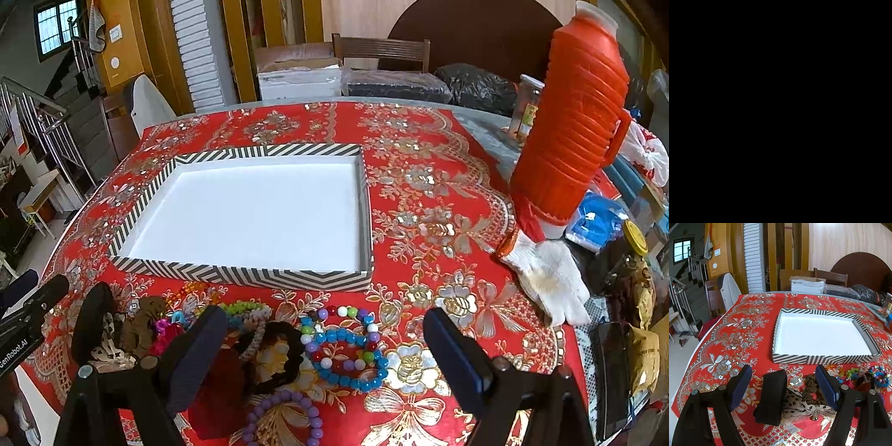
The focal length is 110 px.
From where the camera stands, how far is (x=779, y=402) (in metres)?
0.15

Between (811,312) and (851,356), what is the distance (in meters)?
0.24

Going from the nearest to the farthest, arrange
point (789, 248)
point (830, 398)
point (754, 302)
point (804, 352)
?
point (830, 398) → point (804, 352) → point (754, 302) → point (789, 248)

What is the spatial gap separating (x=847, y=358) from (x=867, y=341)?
6.53 inches

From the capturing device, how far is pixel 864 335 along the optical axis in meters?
0.30

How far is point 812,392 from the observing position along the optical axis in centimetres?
17.2

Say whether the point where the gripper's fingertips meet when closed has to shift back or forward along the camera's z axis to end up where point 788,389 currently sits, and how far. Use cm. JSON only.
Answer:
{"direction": "forward", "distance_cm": 5.1}

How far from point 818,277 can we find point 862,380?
3.313ft

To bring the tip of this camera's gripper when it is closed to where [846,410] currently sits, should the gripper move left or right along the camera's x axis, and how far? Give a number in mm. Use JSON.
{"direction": "right", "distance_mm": 37}

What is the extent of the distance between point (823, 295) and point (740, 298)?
1.769 feet

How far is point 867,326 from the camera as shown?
0.37m

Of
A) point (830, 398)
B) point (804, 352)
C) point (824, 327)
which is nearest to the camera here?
point (830, 398)

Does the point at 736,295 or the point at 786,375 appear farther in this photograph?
the point at 736,295

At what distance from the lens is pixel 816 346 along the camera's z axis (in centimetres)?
29.0

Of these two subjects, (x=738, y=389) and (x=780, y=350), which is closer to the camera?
(x=738, y=389)

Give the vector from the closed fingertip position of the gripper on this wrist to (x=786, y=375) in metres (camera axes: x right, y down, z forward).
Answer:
(0.007, 0.038, 0.063)

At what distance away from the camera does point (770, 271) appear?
3.364ft

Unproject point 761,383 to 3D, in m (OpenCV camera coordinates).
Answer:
(-0.043, 0.107, 0.214)

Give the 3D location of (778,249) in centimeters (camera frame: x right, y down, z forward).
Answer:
(-3.1, -97.9, 92.4)

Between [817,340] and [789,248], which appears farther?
[789,248]

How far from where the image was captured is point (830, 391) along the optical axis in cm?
6.5

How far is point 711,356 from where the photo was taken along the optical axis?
271 millimetres

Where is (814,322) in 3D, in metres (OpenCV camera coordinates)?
(0.128, -0.047, 0.386)

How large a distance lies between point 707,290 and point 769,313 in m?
1.13

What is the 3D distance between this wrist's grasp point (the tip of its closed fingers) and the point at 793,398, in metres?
0.09

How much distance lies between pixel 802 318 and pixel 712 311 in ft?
4.23

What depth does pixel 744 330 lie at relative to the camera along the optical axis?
0.37m
